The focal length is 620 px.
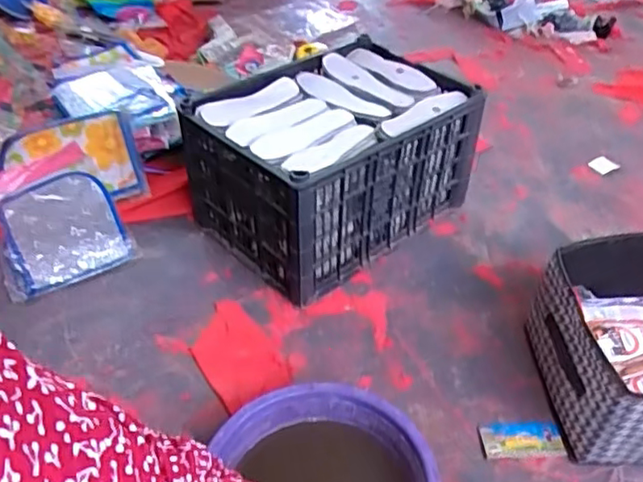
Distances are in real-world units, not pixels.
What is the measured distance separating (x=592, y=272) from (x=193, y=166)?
784mm

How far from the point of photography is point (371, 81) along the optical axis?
4.225ft

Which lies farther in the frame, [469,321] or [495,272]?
[495,272]

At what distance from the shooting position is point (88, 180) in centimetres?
139.4

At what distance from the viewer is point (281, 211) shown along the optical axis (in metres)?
1.066

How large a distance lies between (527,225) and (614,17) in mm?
1242

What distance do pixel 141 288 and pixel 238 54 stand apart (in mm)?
985

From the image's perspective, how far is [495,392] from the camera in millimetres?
982

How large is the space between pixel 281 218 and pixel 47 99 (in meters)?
0.920

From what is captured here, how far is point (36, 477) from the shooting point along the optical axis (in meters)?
0.223

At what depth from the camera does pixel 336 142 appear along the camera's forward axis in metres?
1.096

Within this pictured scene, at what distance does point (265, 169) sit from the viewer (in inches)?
40.74

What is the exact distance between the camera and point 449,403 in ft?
3.226

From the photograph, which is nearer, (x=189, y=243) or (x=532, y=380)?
(x=532, y=380)

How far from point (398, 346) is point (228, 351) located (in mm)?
289

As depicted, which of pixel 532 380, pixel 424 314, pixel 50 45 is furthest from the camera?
pixel 50 45

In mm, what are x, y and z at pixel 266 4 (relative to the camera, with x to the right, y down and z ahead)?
(-229, -997, 2630)

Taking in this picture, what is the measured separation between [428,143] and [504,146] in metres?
0.424

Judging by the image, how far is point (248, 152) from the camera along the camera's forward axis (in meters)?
1.047

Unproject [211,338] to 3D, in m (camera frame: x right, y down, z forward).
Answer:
(-0.188, 0.167, 1.081)

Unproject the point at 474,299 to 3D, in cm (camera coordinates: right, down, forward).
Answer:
(28.5, 10.9, 114.0)

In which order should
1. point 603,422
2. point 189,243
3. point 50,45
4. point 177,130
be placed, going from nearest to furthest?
point 603,422 < point 189,243 < point 177,130 < point 50,45
